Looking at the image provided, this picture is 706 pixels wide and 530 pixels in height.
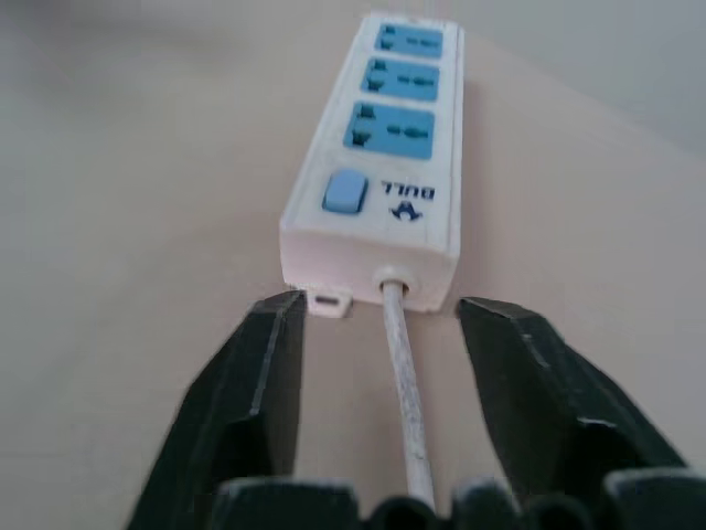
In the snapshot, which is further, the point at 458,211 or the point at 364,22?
the point at 364,22

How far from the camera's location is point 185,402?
65 millimetres

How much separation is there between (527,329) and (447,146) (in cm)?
12.6

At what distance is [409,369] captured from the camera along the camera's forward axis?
140 mm

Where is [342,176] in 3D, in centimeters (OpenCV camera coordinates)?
(-0.2, -3.2, 15.9)

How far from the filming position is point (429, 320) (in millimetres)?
179

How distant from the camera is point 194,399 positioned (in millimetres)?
65

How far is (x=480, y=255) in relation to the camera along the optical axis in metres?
0.206

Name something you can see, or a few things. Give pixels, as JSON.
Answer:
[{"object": "thin white cord", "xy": [402, 388]}]

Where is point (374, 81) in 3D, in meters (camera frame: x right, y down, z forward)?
(0.013, -0.087, 0.206)

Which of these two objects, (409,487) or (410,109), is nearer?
(409,487)

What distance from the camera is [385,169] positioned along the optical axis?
0.169 m

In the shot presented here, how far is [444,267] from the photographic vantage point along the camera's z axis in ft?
0.507

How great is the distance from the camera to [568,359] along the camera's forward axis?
0.070m

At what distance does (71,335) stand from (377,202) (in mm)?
123

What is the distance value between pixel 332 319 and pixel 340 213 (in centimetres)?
4.7

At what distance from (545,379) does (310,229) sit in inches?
3.73

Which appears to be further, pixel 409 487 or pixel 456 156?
pixel 456 156
